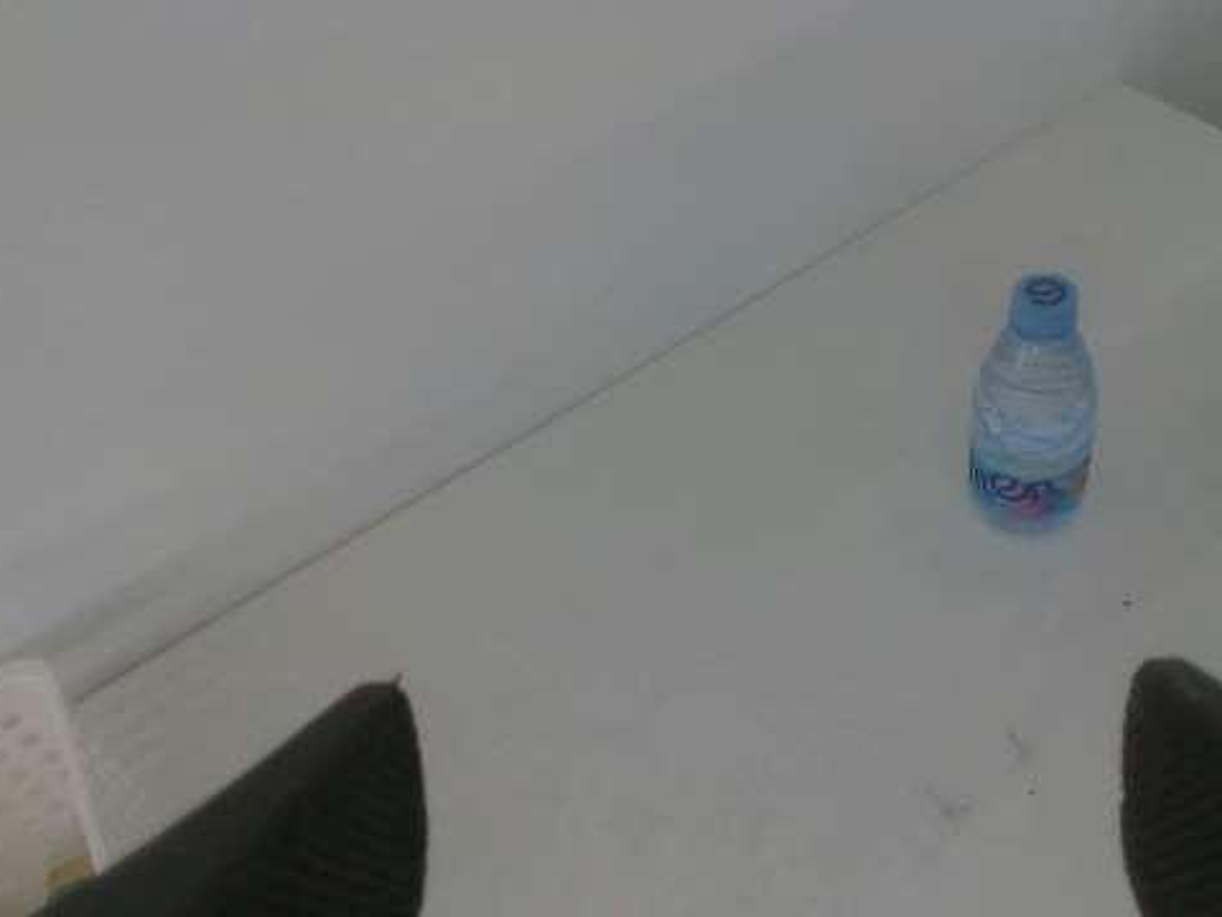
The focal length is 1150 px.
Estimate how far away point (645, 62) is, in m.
0.645
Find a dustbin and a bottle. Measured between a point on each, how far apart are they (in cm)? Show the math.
Dustbin: at (14, 750), depth ≈ 54.2 cm
Bottle: at (1037, 406), depth ≈ 56.5 cm
Gap across the image ≈ 51.3 cm
Depth gap = 56.5 - 54.2 = 2.3 cm
Total distance = √(gap across the image² + depth gap²) = √(51.3² + 2.3²) = 51.4 cm
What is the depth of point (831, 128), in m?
0.764
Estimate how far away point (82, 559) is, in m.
0.624
